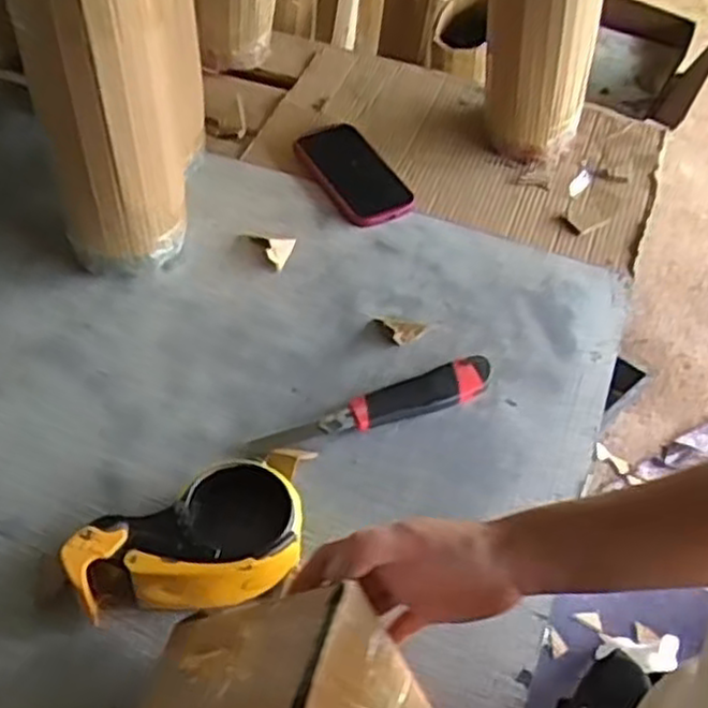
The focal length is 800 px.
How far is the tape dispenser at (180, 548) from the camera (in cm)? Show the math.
Endpoints: (57, 563), (303, 455)
True span ≈ 20.3 cm
Span in the image = √((303 − 57)² + (563 − 455)²) = 269 px
Depth = focal length × true span ÷ span in the image = 800 × 20.3 ÷ 269 = 60.4 cm
